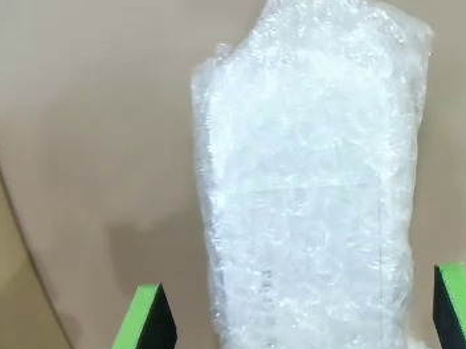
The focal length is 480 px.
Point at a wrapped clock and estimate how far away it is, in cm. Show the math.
Location: (311, 171)
Edges: (203, 213), (409, 223)
Size in the image = sqrt((409 - 203)^2 + (223 - 213)^2) = 206 px
Actual size: about 5.5 cm
Distance = focal length * actual size / size in the image = 480 * 5.5 / 206 = 12.8 cm
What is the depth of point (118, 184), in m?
0.20
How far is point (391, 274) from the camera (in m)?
0.12
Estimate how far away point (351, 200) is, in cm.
12.0
